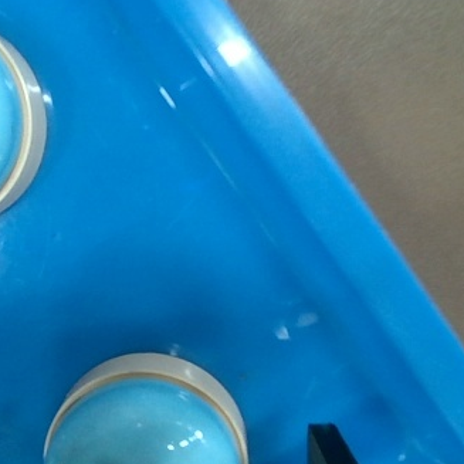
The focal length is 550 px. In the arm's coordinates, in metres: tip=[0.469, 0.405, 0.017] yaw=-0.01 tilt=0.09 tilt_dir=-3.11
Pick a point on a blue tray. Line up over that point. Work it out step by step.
Blue tray: pixel (189, 223)
Going straight down, the gripper lands at: (145, 436)
Error right in the image ≈ 0.013 m
Error up in the image ≈ 0.062 m
Image right, in the arm's axes = (cos(yaw), sin(yaw)) = (cos(-0.01), sin(-0.01)) = (1.000, -0.010)
Image up, in the arm's axes = (-sin(yaw), cos(yaw)) = (0.010, 1.000)
Move = error right * image right + error up * image up = 0.013 * (1.000, -0.010) + 0.062 * (0.010, 1.000) = (0.014, 0.062) m
New position = tip + move = (0.469, 0.405) + (0.014, 0.062) = (0.483, 0.467) m
Length of the move = sqrt(0.014^2 + 0.062^2) = 0.064 m
Lined up already (within 0.02 m)? 0.064 >= 0.02, so no
